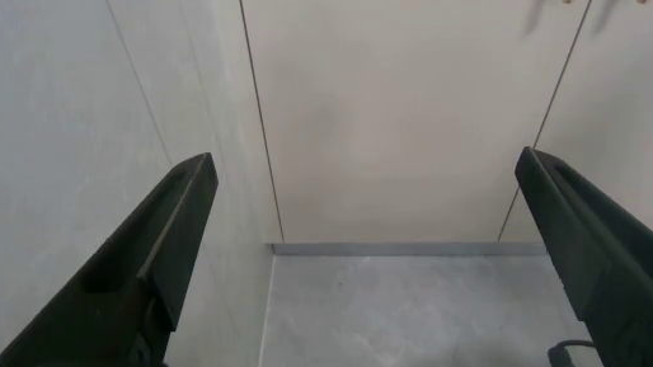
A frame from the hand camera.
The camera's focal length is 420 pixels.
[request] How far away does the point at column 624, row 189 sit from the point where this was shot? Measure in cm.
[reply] 66.5 centimeters
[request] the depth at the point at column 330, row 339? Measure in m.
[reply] 0.724 meters
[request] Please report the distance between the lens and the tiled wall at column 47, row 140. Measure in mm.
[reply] 205 millimeters
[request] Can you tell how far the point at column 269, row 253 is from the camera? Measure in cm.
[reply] 81.4 centimeters
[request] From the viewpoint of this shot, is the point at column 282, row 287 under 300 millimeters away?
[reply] nope
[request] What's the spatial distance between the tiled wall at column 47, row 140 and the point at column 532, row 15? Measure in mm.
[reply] 482 millimeters
